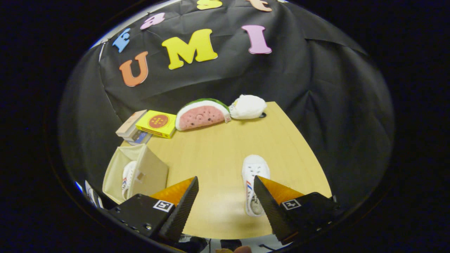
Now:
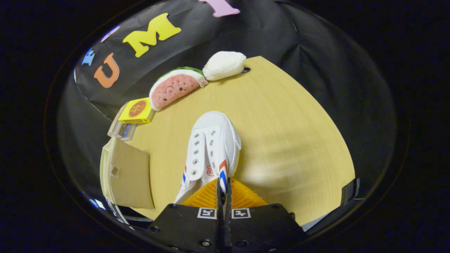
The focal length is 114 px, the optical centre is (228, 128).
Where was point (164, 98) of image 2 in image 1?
[192, 122]
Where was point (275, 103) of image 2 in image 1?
[282, 146]
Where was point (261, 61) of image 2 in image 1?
[276, 109]
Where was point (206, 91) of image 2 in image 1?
[229, 126]
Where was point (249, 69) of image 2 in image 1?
[265, 115]
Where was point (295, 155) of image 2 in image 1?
[291, 181]
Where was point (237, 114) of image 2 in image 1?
[255, 151]
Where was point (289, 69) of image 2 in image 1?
[294, 114]
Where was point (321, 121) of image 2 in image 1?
[311, 160]
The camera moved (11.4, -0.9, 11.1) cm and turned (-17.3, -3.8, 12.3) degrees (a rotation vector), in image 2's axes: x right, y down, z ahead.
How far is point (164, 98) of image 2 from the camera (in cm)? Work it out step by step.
Match in image 1: (192, 122)
Lens distortion: too large to triangulate
Depth by eye ≈ 43.0 cm
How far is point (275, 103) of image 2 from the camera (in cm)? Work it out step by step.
Match in image 1: (282, 146)
Lens distortion: too large to triangulate
Depth by eye ≈ 29.8 cm
